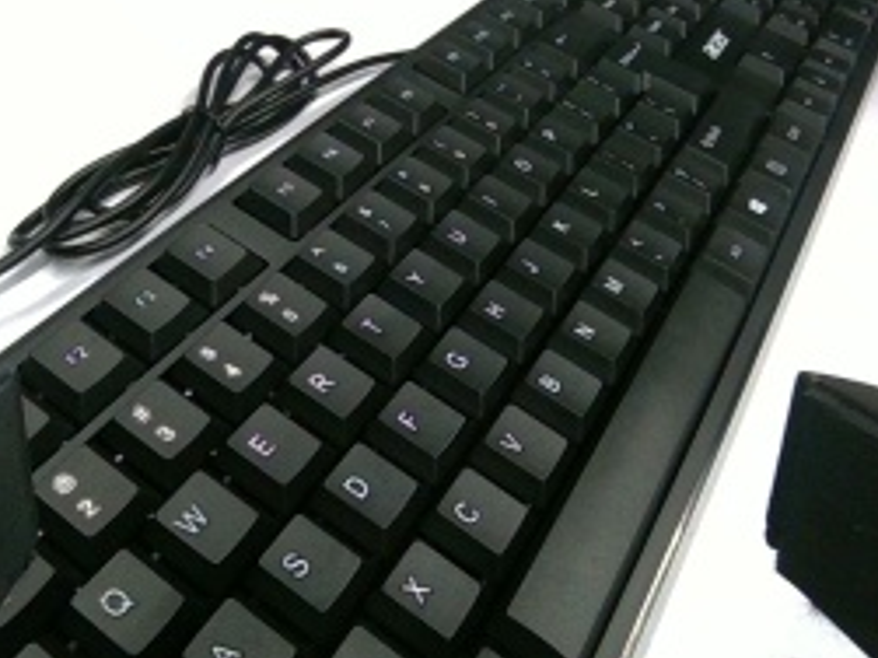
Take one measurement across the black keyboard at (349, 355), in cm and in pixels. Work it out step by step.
Actual span: about 12.9 cm
Opposite edges: (128, 263), (690, 497)
Span in pixels = sqrt((690 - 128)^2 + (497 - 263)^2) = 609 px
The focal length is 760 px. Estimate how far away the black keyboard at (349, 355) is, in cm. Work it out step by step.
Distance from the camera = focal length * actual span / span in pixels = 760 * 12.9 / 609 = 16.1 cm
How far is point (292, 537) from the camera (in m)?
0.133
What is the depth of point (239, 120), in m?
0.225
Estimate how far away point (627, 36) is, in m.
0.264
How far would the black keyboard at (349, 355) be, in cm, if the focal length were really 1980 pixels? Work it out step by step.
Distance from the camera = focal length * actual span / span in pixels = 1980 * 12.9 / 609 = 41.9 cm
